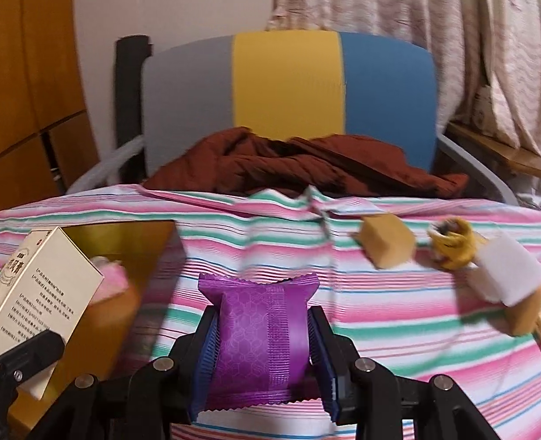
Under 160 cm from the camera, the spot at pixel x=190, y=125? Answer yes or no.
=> yes
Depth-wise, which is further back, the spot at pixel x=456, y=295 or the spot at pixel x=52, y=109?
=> the spot at pixel x=52, y=109
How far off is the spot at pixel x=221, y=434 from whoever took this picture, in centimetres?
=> ~14.7 cm
